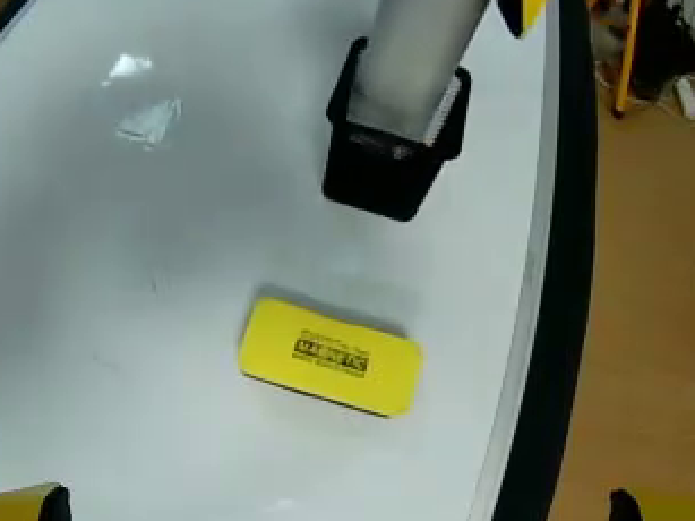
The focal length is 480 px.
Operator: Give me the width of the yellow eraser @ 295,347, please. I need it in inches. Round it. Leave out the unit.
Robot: 2
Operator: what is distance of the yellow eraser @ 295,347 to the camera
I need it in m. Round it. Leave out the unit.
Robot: 0.29
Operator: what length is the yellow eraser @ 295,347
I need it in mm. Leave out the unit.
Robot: 109
